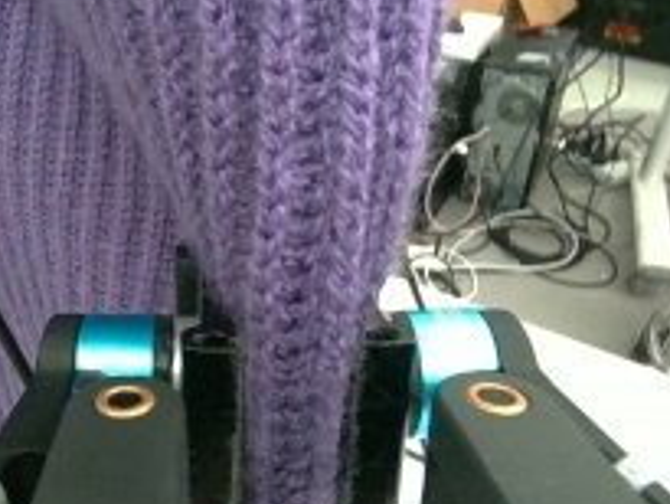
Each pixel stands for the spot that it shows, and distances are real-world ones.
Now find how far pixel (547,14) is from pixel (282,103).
8.7 ft

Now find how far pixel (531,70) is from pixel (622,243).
1.4 ft

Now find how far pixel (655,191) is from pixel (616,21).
3.7 ft

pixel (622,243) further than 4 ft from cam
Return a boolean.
true

